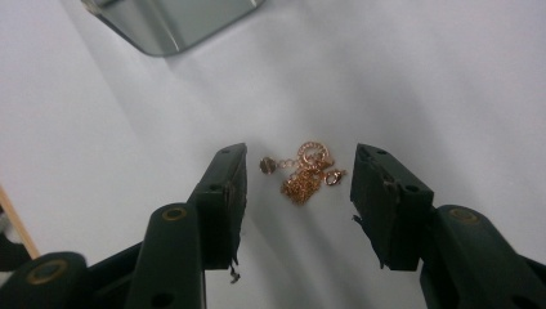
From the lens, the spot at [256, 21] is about 12.3 cm away.
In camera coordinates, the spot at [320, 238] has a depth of 12.0 cm.
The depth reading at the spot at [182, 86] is 12.2 cm.
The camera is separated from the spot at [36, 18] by 12.3 cm.
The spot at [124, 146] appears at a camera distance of 12.1 cm.
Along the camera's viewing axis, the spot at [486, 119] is 12.3 cm out.
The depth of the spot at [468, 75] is 12.3 cm.
